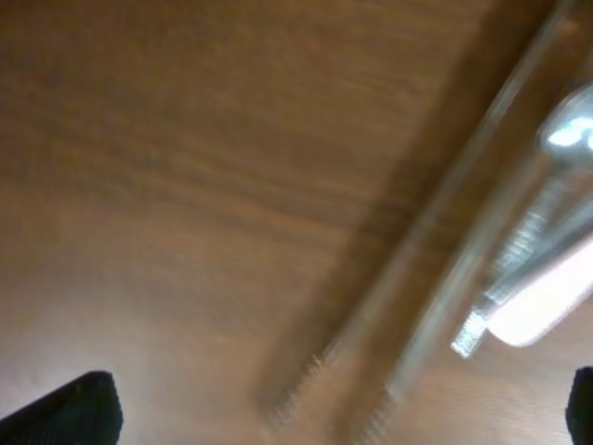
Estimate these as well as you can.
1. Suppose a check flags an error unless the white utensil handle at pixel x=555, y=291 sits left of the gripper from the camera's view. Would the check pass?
no
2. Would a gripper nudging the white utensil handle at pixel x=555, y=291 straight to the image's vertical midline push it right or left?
left
